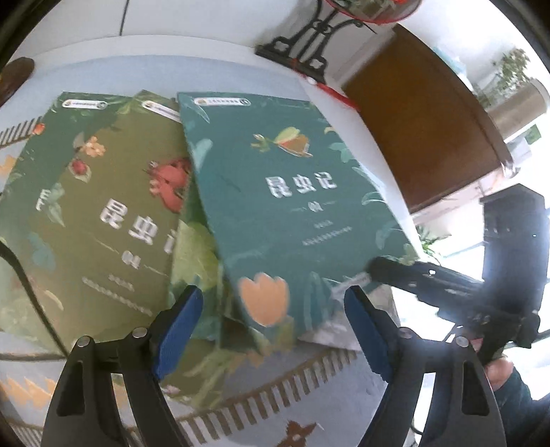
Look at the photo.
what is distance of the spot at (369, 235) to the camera 16.6 cm.
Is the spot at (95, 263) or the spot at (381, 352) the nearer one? The spot at (381, 352).
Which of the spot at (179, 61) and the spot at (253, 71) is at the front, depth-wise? The spot at (179, 61).
